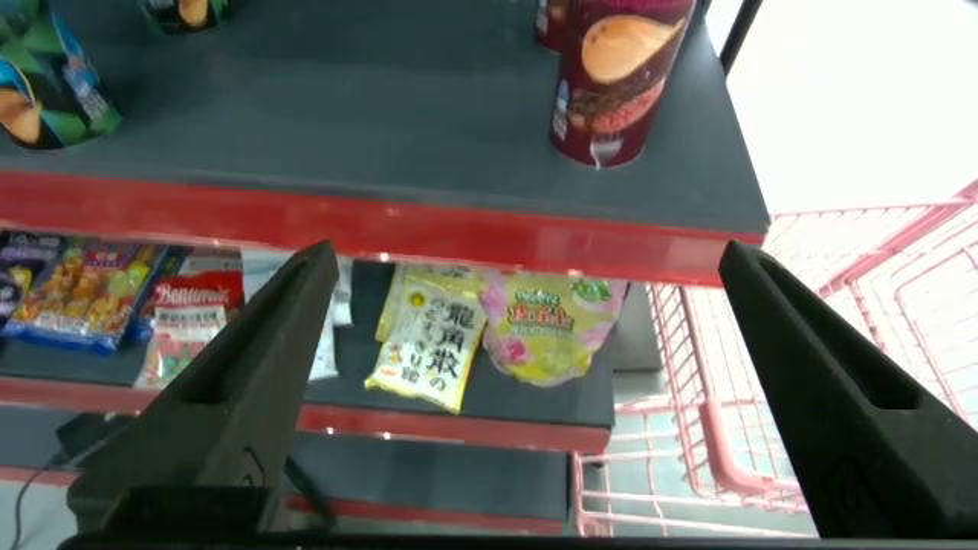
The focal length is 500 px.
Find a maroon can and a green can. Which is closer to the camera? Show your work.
Maroon can: at (627, 32), depth ~ 25.5 cm
Green can: at (58, 112), depth ~ 31.1 cm
Comparison: 25.5 < 31.1
Closer: maroon can
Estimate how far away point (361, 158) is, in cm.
33.4
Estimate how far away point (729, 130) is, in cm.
35.9
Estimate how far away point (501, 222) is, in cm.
31.5
